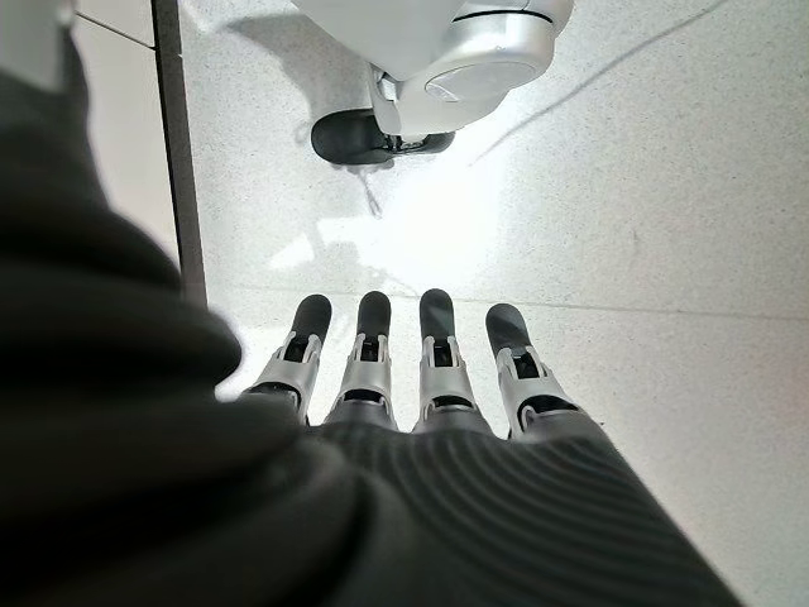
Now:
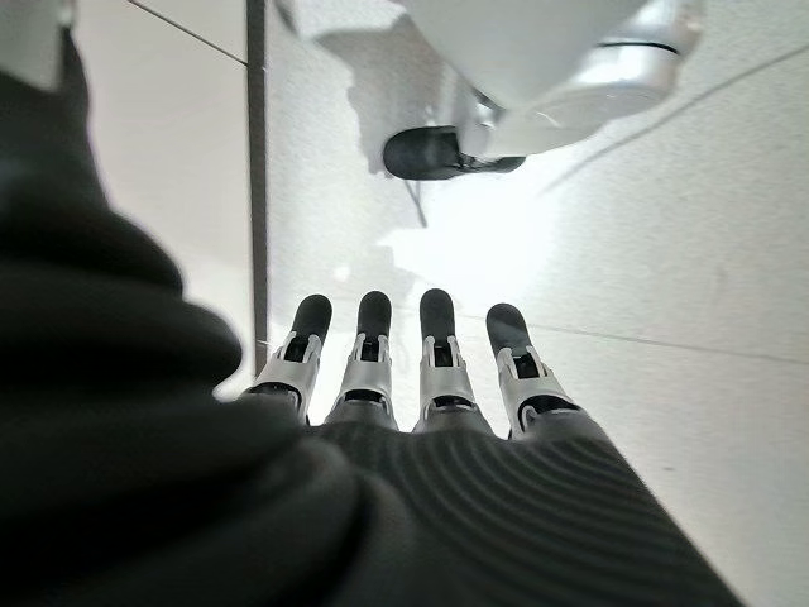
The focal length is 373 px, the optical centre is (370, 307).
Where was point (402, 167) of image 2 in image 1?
[332, 151]
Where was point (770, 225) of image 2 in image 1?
[676, 190]
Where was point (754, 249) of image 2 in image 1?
[663, 213]
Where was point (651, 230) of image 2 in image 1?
[571, 202]
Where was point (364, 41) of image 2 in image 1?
[282, 23]
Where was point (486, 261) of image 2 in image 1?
[422, 241]
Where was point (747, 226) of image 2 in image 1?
[656, 192]
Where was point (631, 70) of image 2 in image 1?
[509, 38]
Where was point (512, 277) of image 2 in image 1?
[449, 255]
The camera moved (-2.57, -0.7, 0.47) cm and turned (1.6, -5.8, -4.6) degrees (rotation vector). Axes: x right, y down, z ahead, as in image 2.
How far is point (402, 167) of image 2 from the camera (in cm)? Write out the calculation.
Same point in image 1: (332, 151)
Lens distortion: small
Corrected for the turn = (332, 151) rotated by (-1.6, 5.8, 4.6) degrees = (382, 163)
Shift in x = 382 - 402 = -20 px
Pixels from centre = 382 - 370 = 12 px
Depth = (focal length · move right - pixels from centre · move ahead) / shift = (373 · (-2.57) - 12 · 0.47) / (-20) = (-958.61 - 5.64) / (-20) = -964.25 / (-20) = 48.2 cm
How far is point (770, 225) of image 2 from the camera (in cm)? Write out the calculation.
Same point in image 1: (676, 190)
Lens distortion: too large to triangulate
Depth ≈ 42.4 cm
